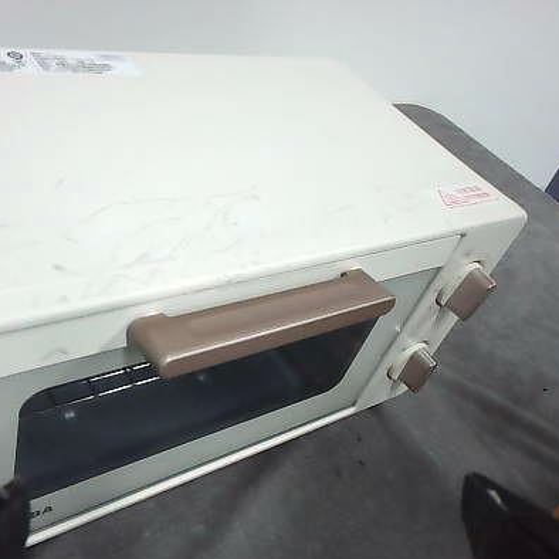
Centering the tool tip on the knob at pixel column 461, row 297 calls for a sideways translation of 13.7 cm right.
